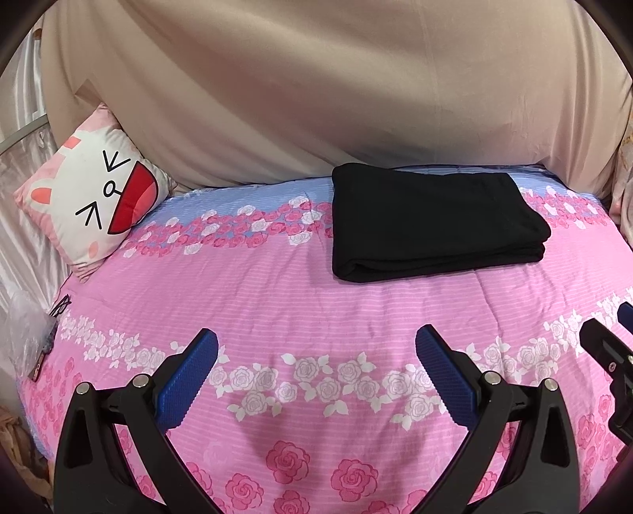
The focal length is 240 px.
[request] What is the depth value of the point at column 206, row 229, in cm? Answer in JSON.
[reply] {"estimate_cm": 42.4}
[request] Is the point at column 417, row 128 at less than 50 centimetres from the camera? Answer in JSON.
[reply] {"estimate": true}
[request] Along the camera's viewing axis, how much farther is the point at column 381, row 108 than the point at column 309, row 392, in cm? Answer in JSON.
[reply] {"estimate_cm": 12.2}
[request] distance from camera to the point at column 290, row 257, in cm? Answer in JSON.
[reply] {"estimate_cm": 32.4}
[request] What depth does the camera see the point at column 379, row 287 at, in cm? Answer in JSON.
[reply] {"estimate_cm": 26.2}
[request] distance camera the point at column 375, row 224
Give it in cm. Answer in JSON.
[reply] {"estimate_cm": 27.4}
[request] how far the point at column 381, row 108 from the point at column 417, row 128
Give it in cm. Answer in JSON.
[reply] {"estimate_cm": 7.1}
